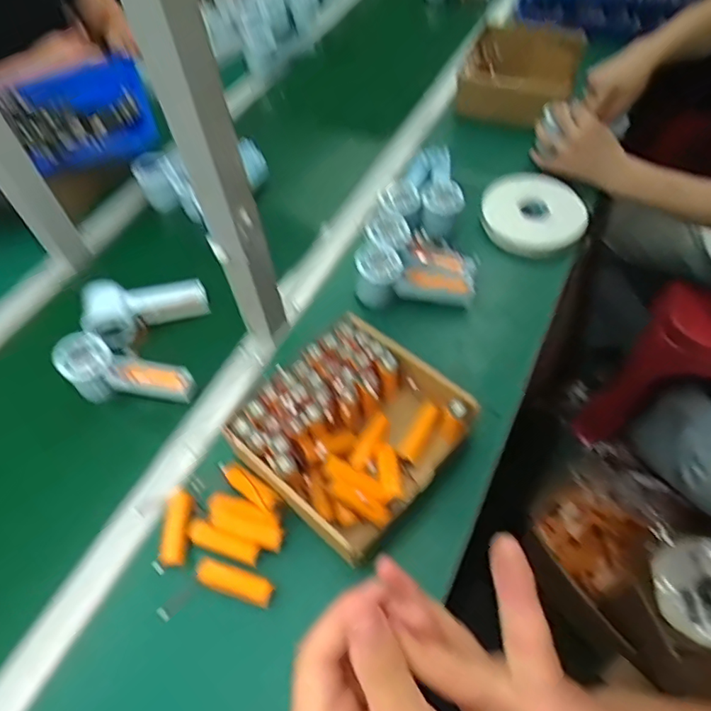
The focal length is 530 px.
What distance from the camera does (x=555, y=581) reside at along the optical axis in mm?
1066

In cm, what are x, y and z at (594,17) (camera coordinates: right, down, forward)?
(45.3, -64.1, 101.3)

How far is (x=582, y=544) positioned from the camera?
3.605 feet

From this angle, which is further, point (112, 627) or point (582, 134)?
point (582, 134)

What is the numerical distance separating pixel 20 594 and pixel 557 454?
3.187ft

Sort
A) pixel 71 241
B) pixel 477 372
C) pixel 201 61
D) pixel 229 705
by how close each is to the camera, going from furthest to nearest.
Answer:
pixel 71 241, pixel 477 372, pixel 229 705, pixel 201 61

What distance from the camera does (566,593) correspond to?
1.060 metres

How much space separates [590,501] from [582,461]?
8.9 centimetres

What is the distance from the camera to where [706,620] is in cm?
88.7

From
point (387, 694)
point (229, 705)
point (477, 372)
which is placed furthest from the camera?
point (477, 372)

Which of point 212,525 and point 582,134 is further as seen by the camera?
point 582,134

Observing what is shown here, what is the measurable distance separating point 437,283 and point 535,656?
20.29 inches

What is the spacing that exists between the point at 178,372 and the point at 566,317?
0.960 metres

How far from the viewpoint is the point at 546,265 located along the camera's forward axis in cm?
73.1

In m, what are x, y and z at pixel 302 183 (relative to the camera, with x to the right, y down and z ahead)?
(-0.125, -0.401, 1.249)

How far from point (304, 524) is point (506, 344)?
1.070 ft

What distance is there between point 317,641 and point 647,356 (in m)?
1.162

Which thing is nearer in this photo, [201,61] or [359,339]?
[201,61]

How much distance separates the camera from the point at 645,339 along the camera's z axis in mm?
1204

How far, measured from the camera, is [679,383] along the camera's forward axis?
3.725ft

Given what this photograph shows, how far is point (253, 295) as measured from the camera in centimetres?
60.3

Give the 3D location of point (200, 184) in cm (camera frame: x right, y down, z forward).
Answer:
(-14.0, -15.5, 48.3)

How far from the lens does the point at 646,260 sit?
114.0 centimetres
